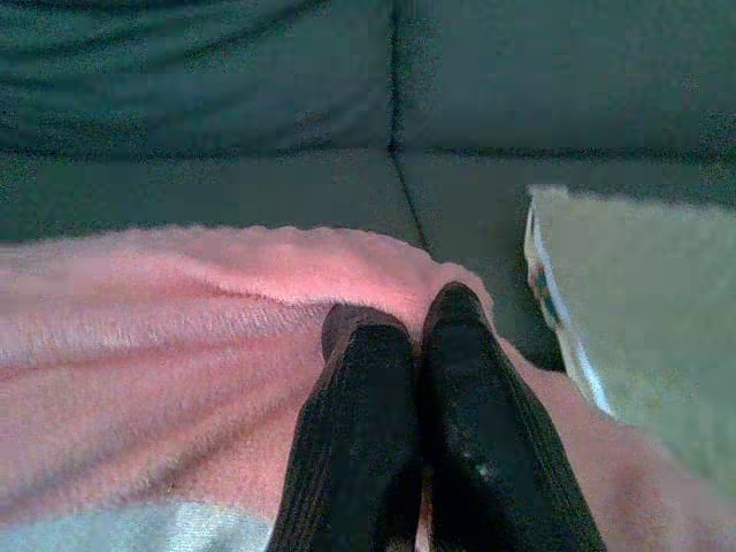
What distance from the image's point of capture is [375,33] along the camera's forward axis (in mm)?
485

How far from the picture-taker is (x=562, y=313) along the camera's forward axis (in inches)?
13.15

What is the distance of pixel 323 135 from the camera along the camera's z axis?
50.5cm

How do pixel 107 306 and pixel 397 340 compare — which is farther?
pixel 107 306

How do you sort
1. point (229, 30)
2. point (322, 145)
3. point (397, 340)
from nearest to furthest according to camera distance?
point (397, 340) < point (229, 30) < point (322, 145)

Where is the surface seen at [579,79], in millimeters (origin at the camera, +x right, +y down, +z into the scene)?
(234, -213, 512)

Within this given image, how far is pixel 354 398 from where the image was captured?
2.44 inches

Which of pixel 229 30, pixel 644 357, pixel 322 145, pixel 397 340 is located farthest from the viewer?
pixel 322 145

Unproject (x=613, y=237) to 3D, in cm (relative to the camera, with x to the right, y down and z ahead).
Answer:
(19.6, -2.7, 36.8)

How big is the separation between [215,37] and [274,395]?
1.405 ft

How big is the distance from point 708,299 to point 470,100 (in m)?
0.31

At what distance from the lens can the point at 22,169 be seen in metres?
0.43

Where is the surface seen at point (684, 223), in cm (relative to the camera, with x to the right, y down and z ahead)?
(26.2, -3.9, 38.1)

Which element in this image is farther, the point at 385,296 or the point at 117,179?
the point at 117,179

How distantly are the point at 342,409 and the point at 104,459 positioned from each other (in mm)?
59

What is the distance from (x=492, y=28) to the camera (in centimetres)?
48.8

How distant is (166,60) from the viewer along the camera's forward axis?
42.5cm

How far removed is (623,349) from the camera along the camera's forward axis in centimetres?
30.2

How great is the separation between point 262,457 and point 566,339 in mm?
290

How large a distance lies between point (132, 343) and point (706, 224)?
43.6cm

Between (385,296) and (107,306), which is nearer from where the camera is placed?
(385,296)

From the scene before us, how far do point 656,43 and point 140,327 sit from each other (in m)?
0.61

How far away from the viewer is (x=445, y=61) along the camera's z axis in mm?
500
